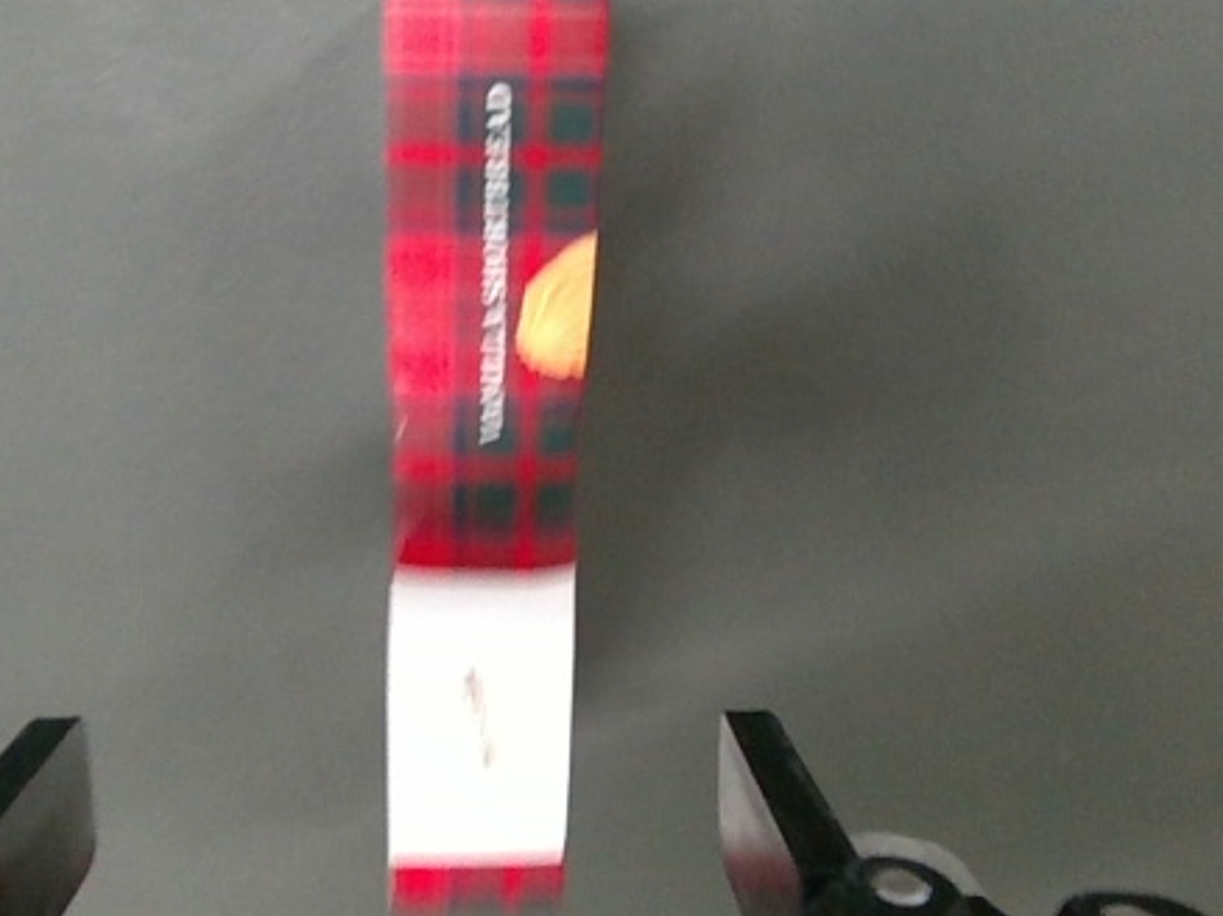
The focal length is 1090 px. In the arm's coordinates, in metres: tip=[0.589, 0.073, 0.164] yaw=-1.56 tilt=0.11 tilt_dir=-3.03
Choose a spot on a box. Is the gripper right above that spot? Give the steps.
Box: pixel (490, 417)
Where the gripper would land: (412, 547)
Error right in the picture ~ 0.016 m
Error up in the picture ~ 0.029 m
Picture right, in the arm's axes = (cos(yaw), sin(yaw)) = (cos(-1.56), sin(-1.56)) = (0.011, -1.000)
Picture up, in the arm's axes = (-sin(yaw), cos(yaw)) = (1.000, 0.011)
Move = error right * picture right + error up * picture up = 0.016 * (0.011, -1.000) + 0.029 * (1.000, 0.011) = (0.029, -0.016) m
New position = tip + move = (0.589, 0.073) + (0.029, -0.016) = (0.618, 0.057) m
Distance to move = sqrt(0.029**2 + (-0.016)**2) = 0.033 m
Lined up (within 0.02 m)? 0.033 >= 0.02, so no
